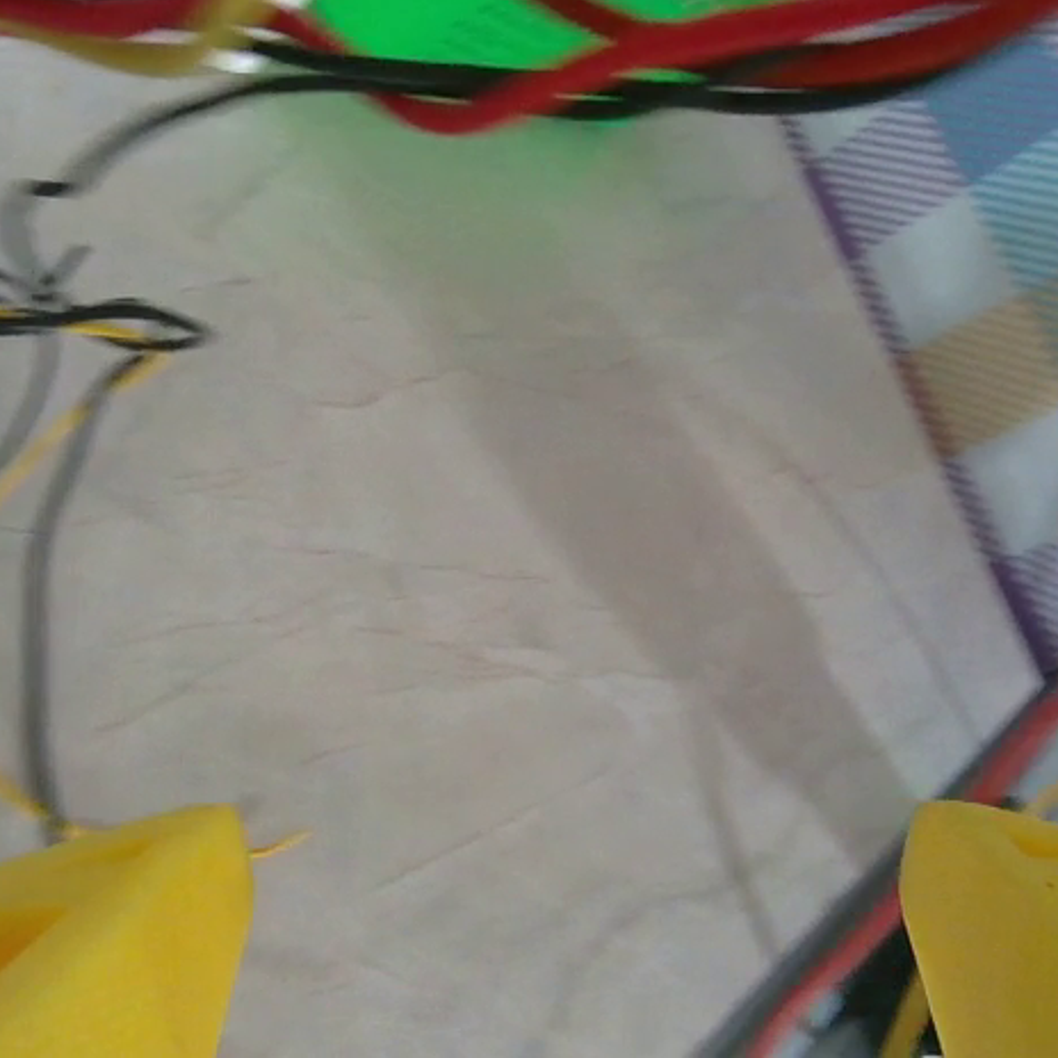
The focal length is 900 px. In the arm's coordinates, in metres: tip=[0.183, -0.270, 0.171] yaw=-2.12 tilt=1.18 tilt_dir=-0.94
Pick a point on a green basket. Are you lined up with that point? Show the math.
Green basket: pixel (391, 10)
Spot straight below the gripper: (87, 969)
Offset right in the picture ≈ 0.005 m
Offset up in the picture ≈ 0.315 m
Picture right, in the arm's axes = (cos(yaw), sin(yaw)) = (cos(-2.12), sin(-2.12)) = (-0.522, -0.853)
Picture up, in the arm's axes = (-sin(yaw), cos(yaw)) = (0.853, -0.522)
Move = offset right · picture right + offset up · picture up = 0.005 · (-0.522, -0.853) + 0.315 · (0.853, -0.522) = (0.266, -0.169) m
Target = tip + move = (0.183, -0.270) + (0.266, -0.169) = (0.449, -0.439) m
Distance to move = √(0.266² + (-0.169)²) = 0.315 m
Lined up (within 0.02 m)? 0.315 ≥ 0.02, so no
